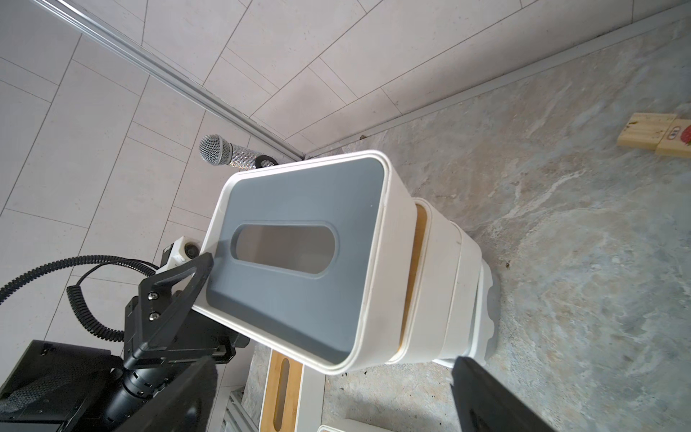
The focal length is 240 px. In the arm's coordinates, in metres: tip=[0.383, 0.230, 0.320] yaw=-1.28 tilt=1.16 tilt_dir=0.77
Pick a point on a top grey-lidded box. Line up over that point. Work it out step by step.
Top grey-lidded box: at (315, 297)
Going straight down, the gripper lands at: (525, 369)
Error right in the image ≈ -0.048 m
Error up in the image ≈ 0.037 m
Image right, in the arm's axes = (cos(yaw), sin(yaw)) = (cos(-1.28), sin(-1.28)) = (0.287, -0.958)
Image up, in the arm's axes = (-sin(yaw), cos(yaw)) = (0.958, 0.287)
Move = error right * image right + error up * image up = -0.048 * (0.287, -0.958) + 0.037 * (0.958, 0.287) = (0.022, 0.057) m
Target = tip + move = (0.383, 0.230) + (0.022, 0.057) = (0.405, 0.287) m
Distance to move = sqrt(0.022^2 + 0.057^2) = 0.061 m
Lined up to begin with (within 0.02 m)? 0.061 >= 0.02, so no
